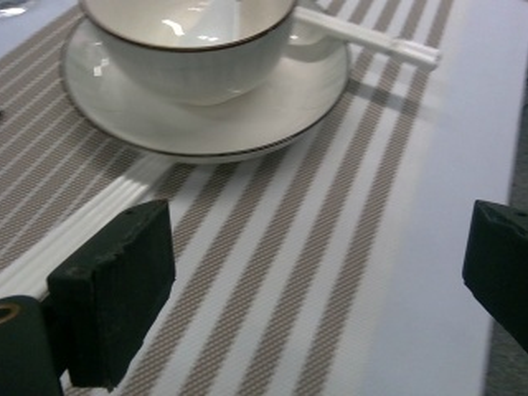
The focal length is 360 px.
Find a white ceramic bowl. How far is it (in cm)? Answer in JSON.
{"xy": [198, 48], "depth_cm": 16.4}
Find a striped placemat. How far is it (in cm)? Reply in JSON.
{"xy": [287, 218], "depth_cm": 20.4}
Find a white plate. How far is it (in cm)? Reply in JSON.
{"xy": [236, 129], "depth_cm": 22.5}
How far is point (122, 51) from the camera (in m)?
0.171
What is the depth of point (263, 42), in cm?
17.5
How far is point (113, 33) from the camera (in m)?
0.165
